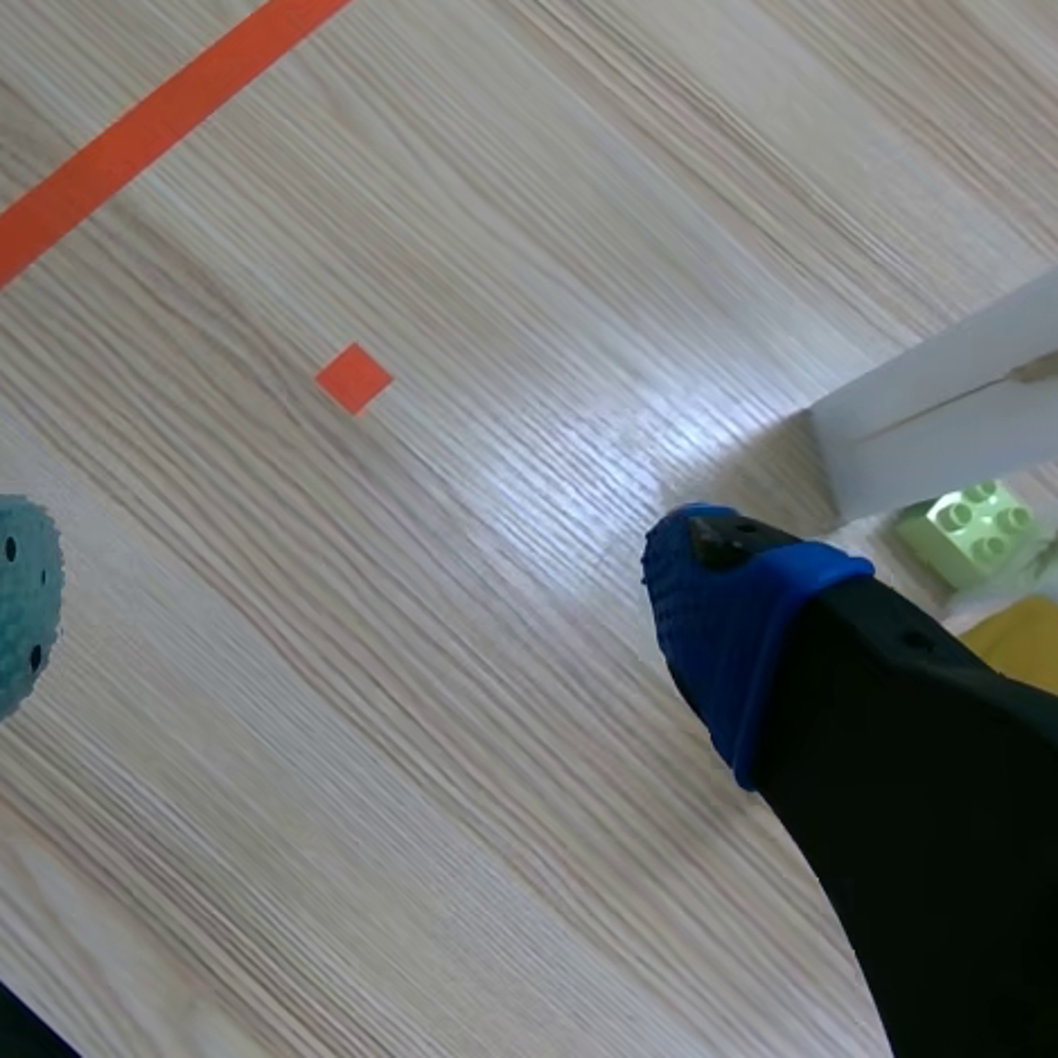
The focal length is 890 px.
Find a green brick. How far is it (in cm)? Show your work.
Pixel: (966, 533)
Opposite edges: (925, 563), (1007, 492)
Apparent size = √((1007 - 925)² + (563 - 492)²) = 108 px
Real size ≈ 3.7 cm
Distance from the camera = focal length · real size / apparent size = 890 · 3.7 / 108 = 30.5 cm
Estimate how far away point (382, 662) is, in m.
0.295
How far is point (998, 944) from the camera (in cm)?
6.8
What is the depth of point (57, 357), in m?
0.296
